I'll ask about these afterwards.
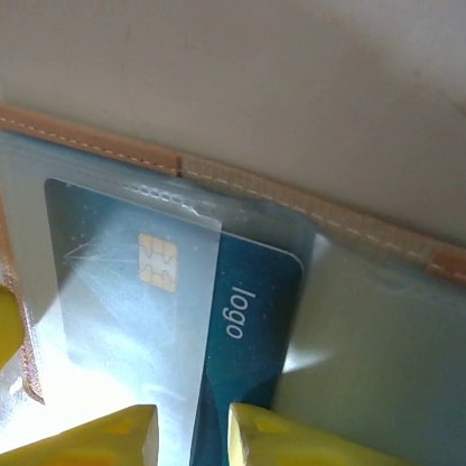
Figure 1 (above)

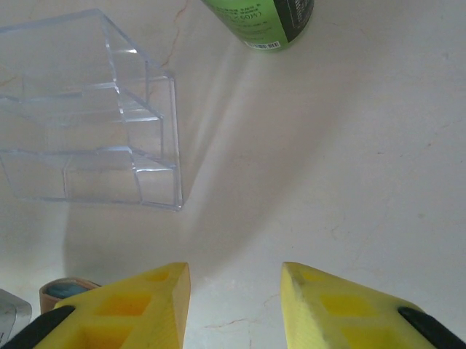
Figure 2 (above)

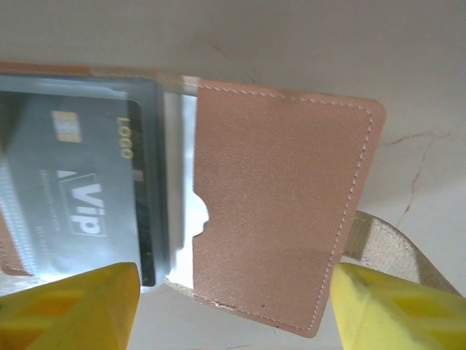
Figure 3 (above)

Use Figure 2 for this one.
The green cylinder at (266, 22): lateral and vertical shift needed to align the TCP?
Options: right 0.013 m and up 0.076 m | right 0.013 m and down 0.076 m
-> right 0.013 m and up 0.076 m
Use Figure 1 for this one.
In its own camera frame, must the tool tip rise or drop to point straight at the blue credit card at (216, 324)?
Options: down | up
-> up
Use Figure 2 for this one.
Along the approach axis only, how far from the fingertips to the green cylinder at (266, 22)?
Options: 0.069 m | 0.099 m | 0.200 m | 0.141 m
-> 0.069 m
